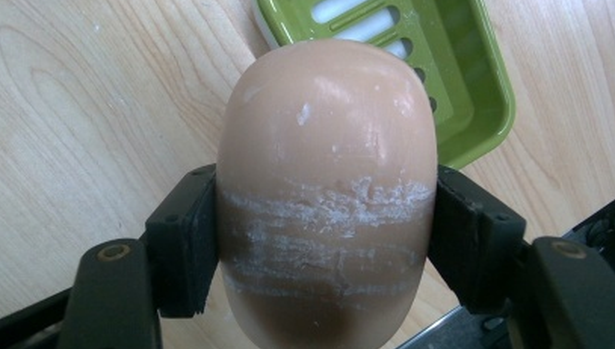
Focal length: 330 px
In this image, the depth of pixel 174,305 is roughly 3 inches.
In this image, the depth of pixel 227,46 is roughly 7 inches.
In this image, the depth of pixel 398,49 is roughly 7 inches.
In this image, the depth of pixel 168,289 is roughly 3 inches.
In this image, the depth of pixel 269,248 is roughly 3 inches.
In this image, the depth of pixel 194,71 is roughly 7 inches.
